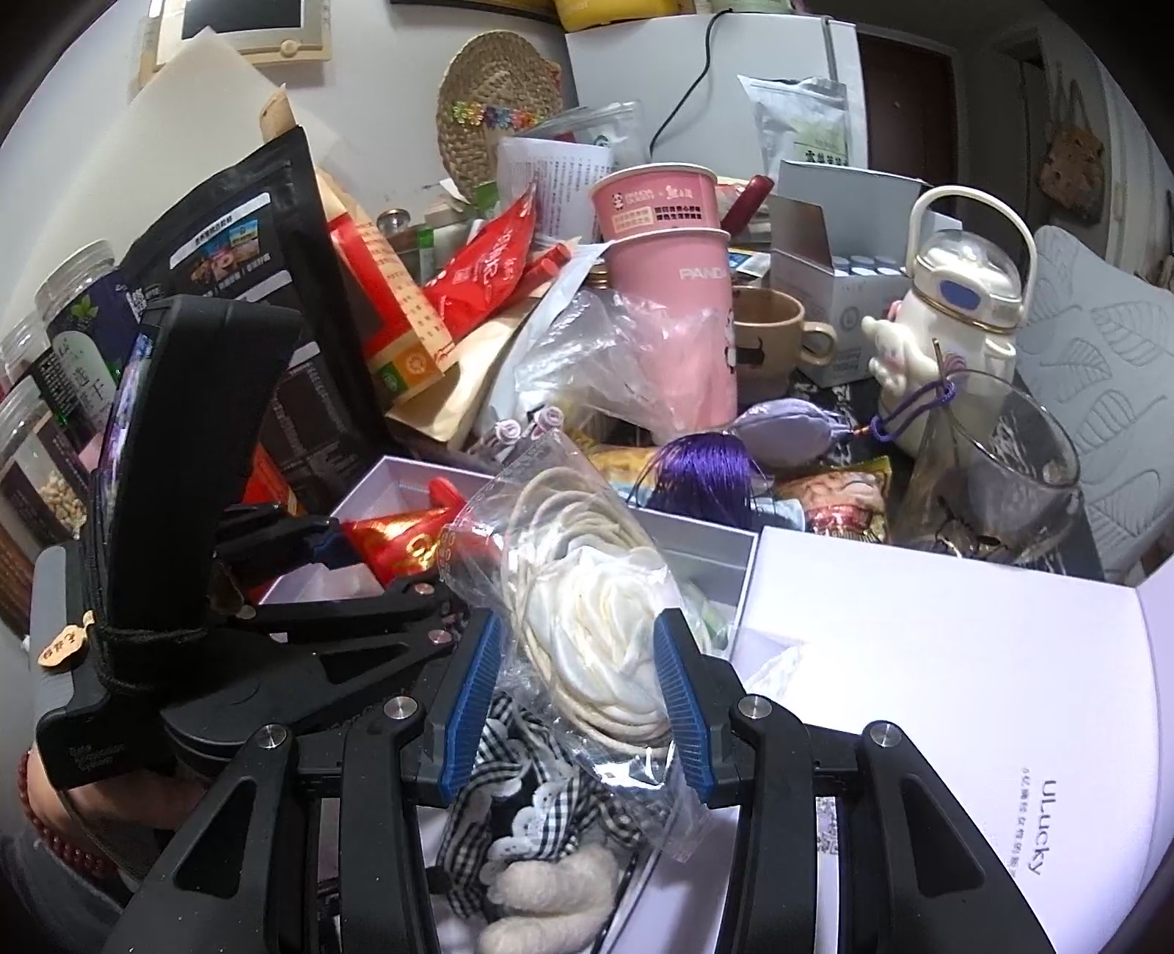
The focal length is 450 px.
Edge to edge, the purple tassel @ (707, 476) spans 5 cm.
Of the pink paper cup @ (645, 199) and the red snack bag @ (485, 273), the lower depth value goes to the pink paper cup.
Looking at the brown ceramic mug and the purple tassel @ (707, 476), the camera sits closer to the purple tassel.
